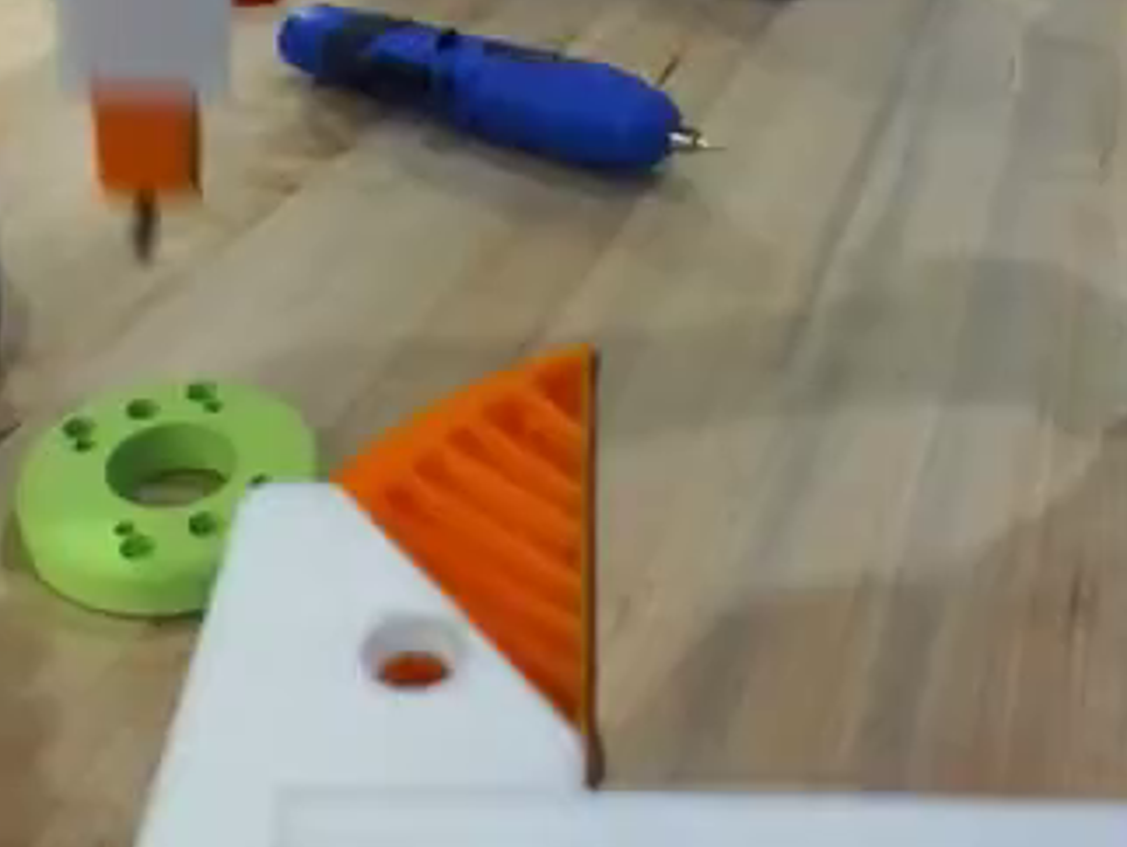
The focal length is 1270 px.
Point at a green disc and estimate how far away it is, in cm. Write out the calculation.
Pixel: (148, 463)
Edge pixels: (63, 593), (237, 386)
Size in the image = sqrt((237 - 63)^2 + (593 - 386)^2) = 270 px
True size ≈ 8.5 cm
Depth = focal length * true size / size in the image = 1270 * 8.5 / 270 = 40.0 cm
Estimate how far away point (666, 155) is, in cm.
57.6
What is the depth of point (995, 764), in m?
0.343
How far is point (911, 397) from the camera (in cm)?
47.1
